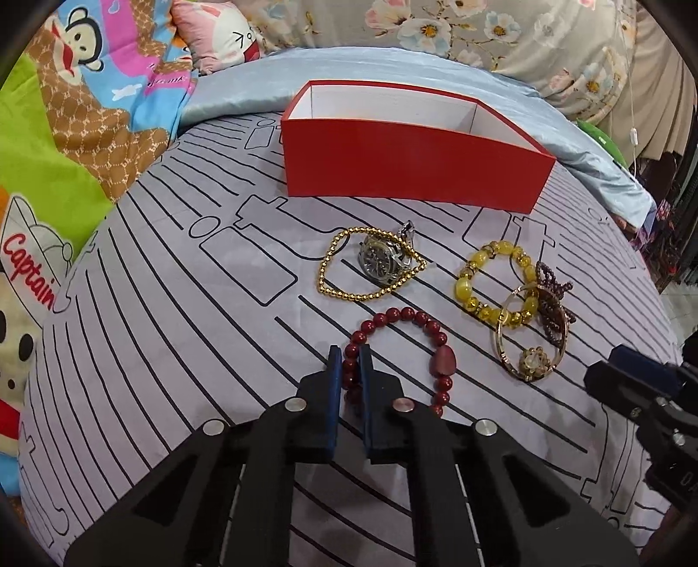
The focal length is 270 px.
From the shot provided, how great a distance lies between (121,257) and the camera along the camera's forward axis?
6.22 inches

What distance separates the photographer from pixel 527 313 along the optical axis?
5.59 inches

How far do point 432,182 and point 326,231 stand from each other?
92 mm

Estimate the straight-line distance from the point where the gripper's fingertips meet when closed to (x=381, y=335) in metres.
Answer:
0.02

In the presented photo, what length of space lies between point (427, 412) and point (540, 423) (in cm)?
9.5

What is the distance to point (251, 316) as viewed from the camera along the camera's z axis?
0.455ft

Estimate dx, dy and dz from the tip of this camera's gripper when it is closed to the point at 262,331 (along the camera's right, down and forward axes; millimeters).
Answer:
(-45, -10, 4)

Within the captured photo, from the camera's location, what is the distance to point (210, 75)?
1.739 ft

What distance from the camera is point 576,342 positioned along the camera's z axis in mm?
134

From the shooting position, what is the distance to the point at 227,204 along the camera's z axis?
19.8 cm

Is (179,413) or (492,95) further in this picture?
(492,95)

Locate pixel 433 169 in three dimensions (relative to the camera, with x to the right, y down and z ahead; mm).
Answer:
(64, -86, 183)

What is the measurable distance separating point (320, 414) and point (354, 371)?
4.8cm

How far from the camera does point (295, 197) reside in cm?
20.4

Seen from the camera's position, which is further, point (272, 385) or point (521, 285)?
point (521, 285)

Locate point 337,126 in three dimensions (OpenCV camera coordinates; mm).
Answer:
(-8, -104, 156)

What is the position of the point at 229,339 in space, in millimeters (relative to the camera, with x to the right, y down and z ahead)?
(-63, 29, 130)

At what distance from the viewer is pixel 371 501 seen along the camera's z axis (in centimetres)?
8.6

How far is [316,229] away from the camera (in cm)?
18.2

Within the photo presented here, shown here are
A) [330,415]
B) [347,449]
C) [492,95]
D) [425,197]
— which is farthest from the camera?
[492,95]

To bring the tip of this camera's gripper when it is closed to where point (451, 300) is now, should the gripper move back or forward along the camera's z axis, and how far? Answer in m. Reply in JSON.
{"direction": "forward", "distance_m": 0.022}

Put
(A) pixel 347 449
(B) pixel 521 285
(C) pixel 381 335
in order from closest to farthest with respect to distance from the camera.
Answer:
(A) pixel 347 449 < (C) pixel 381 335 < (B) pixel 521 285

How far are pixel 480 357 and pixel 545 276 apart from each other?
94 millimetres

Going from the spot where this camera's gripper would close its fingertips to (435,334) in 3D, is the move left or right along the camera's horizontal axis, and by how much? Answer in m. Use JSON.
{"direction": "right", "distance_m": 0.046}

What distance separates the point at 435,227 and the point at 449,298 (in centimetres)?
6.2

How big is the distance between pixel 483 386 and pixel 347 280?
0.10m
